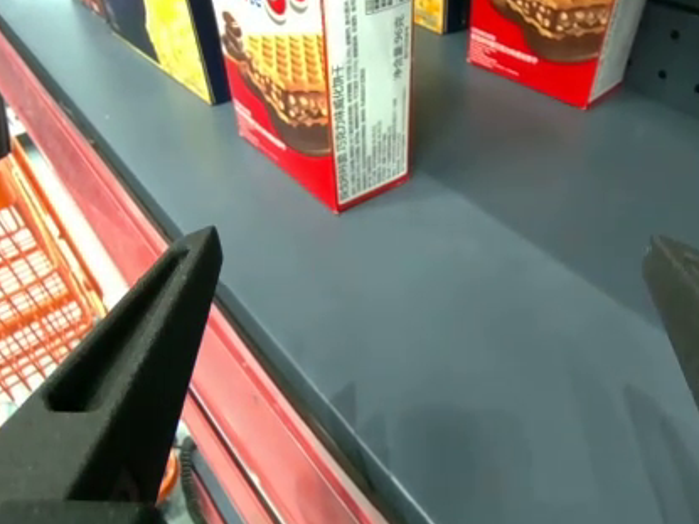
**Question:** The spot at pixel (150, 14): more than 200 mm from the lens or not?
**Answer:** Yes

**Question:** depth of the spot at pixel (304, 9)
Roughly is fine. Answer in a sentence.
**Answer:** Measured from the camera, the spot at pixel (304, 9) is 202 mm away.

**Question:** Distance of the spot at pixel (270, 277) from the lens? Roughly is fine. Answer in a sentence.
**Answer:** The spot at pixel (270, 277) has a depth from the camera of 245 mm.

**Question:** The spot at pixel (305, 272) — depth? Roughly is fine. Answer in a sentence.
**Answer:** Seen from the camera, the spot at pixel (305, 272) lies at a depth of 246 mm.

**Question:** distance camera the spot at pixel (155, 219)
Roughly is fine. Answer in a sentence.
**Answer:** The distance between the camera and the spot at pixel (155, 219) comes out to 287 mm.

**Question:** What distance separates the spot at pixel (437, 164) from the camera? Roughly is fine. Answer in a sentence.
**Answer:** Relative to the camera, the spot at pixel (437, 164) sits at a depth of 295 mm.

